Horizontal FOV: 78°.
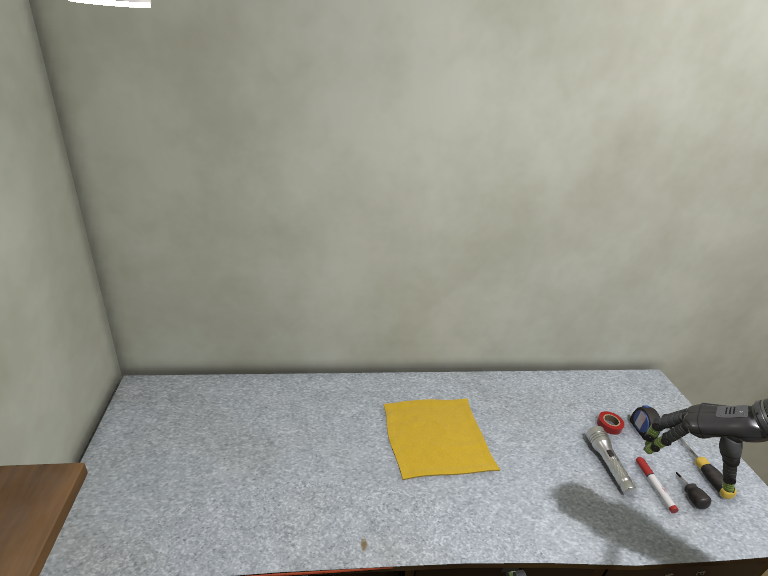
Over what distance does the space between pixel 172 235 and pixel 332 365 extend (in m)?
0.530

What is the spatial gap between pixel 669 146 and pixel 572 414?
0.695m

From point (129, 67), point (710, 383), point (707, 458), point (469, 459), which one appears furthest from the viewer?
point (710, 383)

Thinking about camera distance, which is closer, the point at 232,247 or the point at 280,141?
the point at 280,141

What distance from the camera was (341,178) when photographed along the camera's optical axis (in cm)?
104.3

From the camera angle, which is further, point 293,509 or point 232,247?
point 232,247

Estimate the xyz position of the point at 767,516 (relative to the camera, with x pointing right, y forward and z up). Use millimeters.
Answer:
(834, 1036, -497)

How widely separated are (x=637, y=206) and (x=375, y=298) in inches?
26.95

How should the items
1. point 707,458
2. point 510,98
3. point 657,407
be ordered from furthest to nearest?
point 657,407
point 707,458
point 510,98

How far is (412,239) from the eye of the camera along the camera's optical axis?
1.142m

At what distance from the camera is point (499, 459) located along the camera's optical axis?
43.37 inches

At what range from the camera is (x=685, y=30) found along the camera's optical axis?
3.185 ft

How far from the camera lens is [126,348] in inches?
47.33

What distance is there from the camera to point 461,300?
4.110ft

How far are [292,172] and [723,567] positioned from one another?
128.5cm

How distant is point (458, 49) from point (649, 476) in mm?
1018

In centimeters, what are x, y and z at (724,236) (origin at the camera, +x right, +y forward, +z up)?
(89.3, 125.0, 13.5)

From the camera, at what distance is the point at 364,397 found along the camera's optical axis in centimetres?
123.3

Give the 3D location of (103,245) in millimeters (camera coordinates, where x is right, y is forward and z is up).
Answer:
(-621, 1055, 94)

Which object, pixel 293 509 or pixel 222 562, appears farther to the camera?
pixel 293 509

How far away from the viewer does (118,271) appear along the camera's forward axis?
3.581 ft

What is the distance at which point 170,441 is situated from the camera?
1059 millimetres

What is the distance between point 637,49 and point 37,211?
119.9cm
